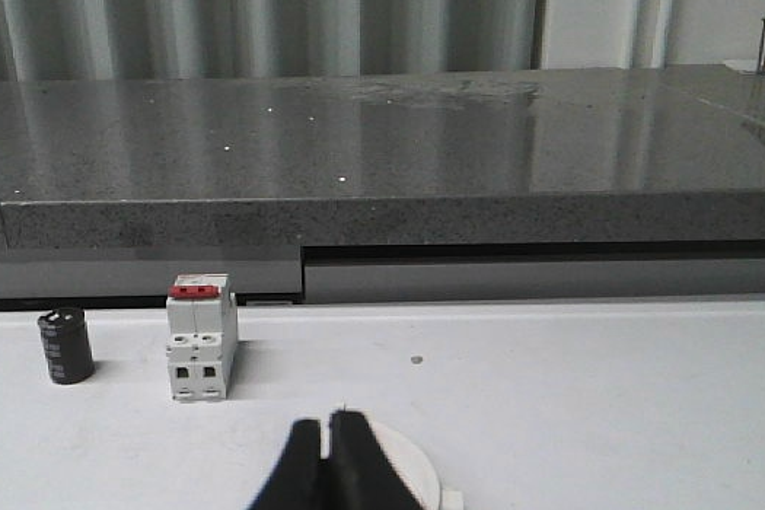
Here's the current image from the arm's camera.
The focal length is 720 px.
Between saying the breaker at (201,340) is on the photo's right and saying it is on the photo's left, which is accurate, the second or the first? The second
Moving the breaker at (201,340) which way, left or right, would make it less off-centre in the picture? Right
